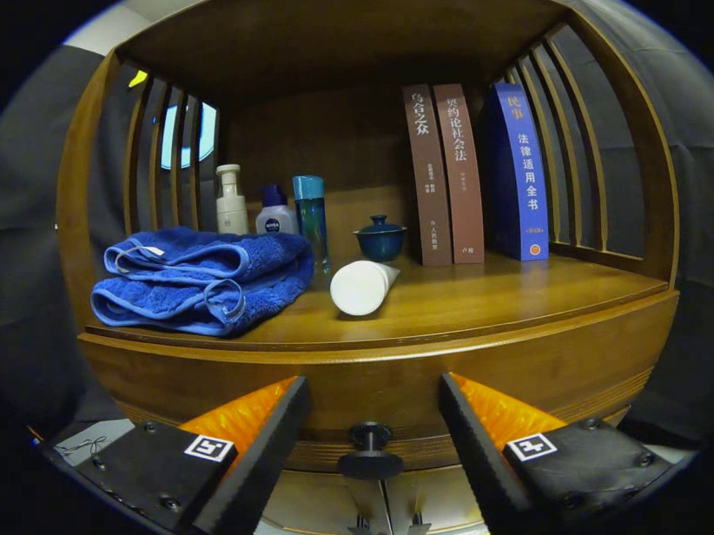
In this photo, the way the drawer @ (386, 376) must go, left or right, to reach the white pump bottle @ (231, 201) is left.
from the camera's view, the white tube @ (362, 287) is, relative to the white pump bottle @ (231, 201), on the right.
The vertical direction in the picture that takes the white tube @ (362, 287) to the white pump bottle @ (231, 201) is up.
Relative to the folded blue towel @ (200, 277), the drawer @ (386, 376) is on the right in the image.
